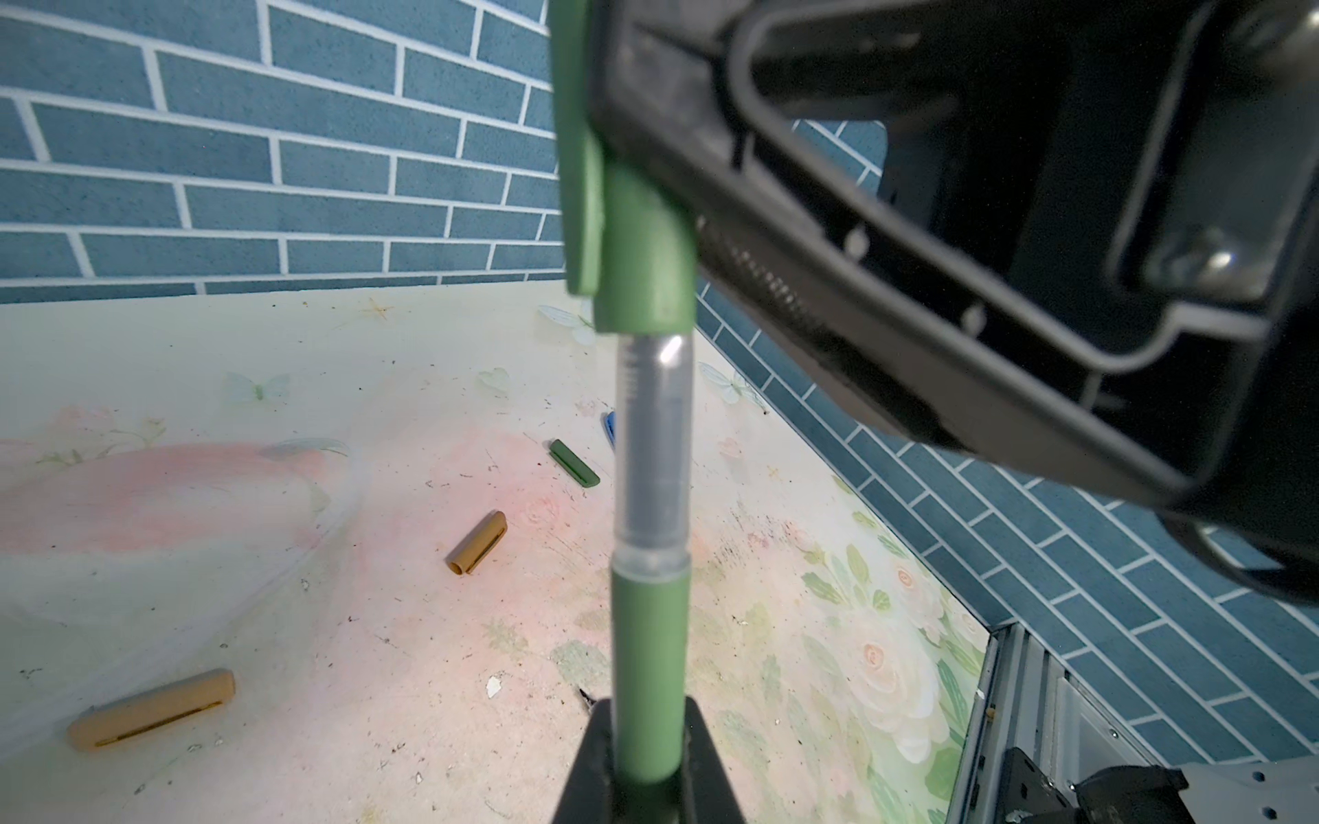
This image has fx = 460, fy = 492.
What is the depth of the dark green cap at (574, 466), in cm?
43.9
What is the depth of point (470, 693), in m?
0.302
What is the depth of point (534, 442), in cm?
45.7
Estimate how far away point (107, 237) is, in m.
0.340
